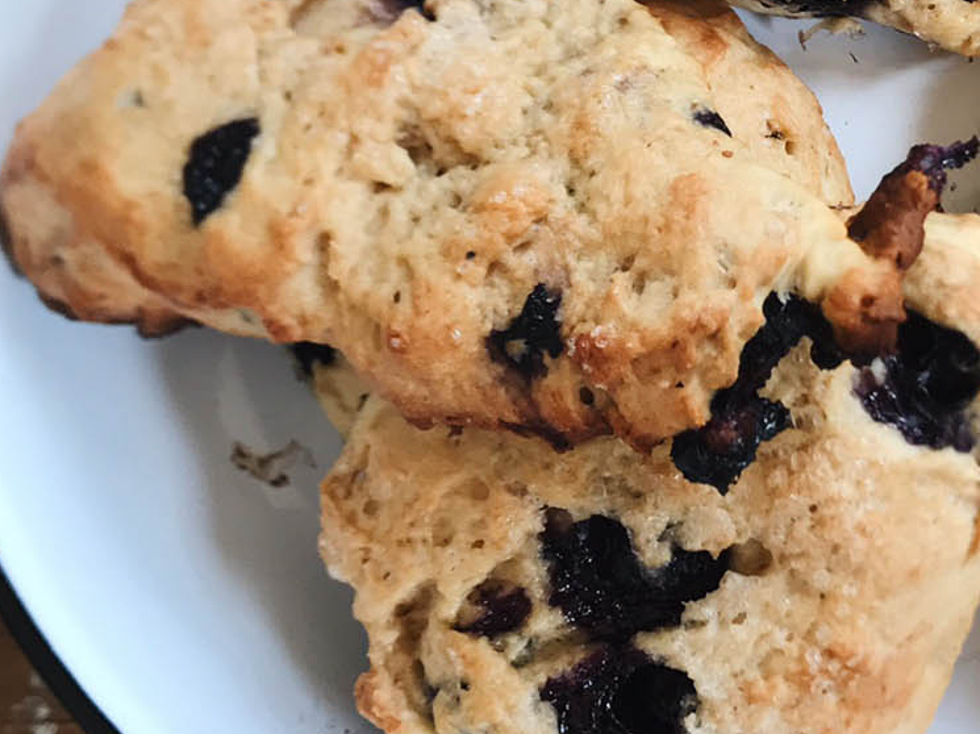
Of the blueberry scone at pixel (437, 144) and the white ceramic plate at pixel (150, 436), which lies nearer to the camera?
The blueberry scone

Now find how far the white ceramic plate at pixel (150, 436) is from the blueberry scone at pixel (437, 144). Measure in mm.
73 millimetres

